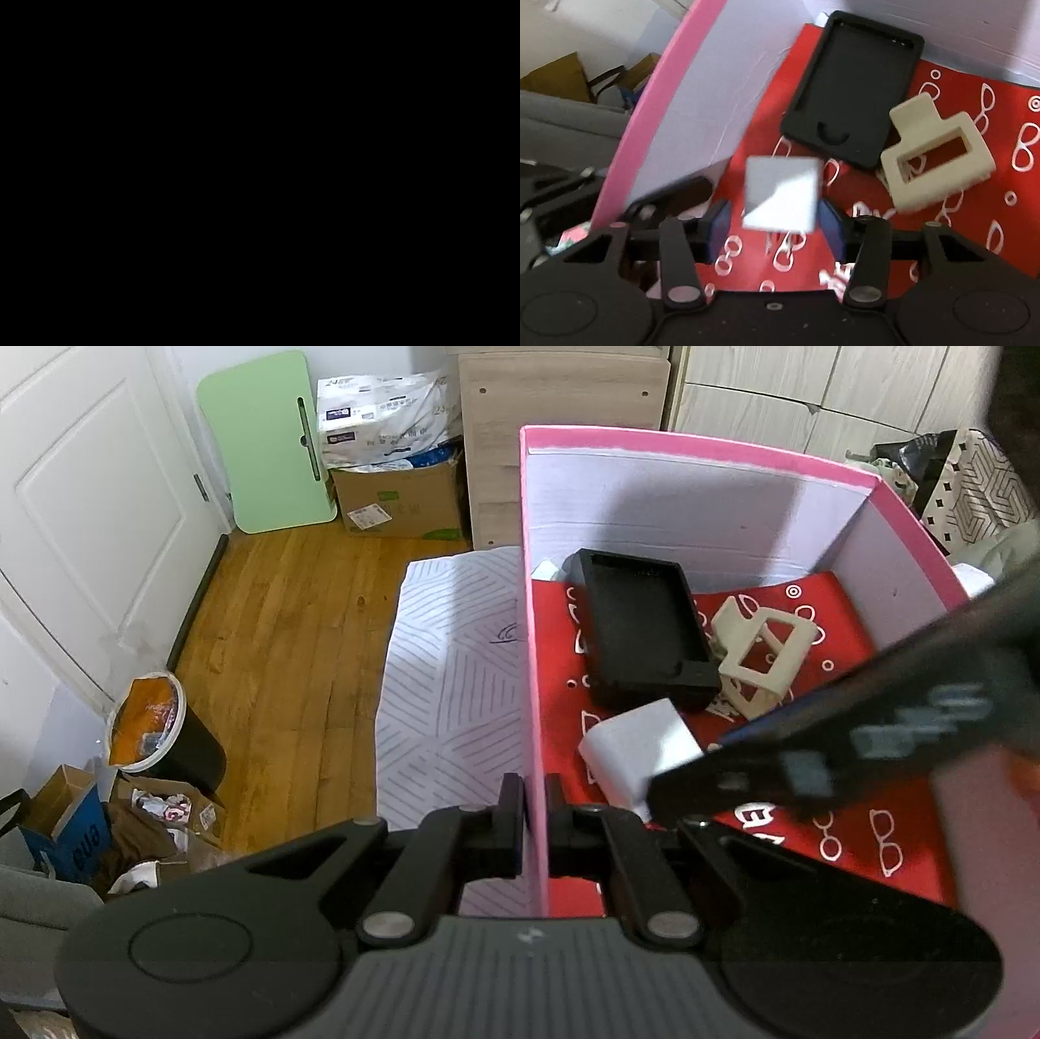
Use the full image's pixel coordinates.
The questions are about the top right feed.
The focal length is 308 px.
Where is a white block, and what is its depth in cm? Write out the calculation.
Location: (781, 194)
Endpoints: (744, 191), (820, 197)
Span in pixels = √((820 − 744)² + (197 − 191)²) = 76 px
True span ≈ 3.9 cm
Distance = focal length × true span / span in pixels = 308 × 3.9 / 76 = 15.8 cm
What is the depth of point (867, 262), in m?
0.069
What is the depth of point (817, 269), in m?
0.151
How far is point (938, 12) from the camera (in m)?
0.129
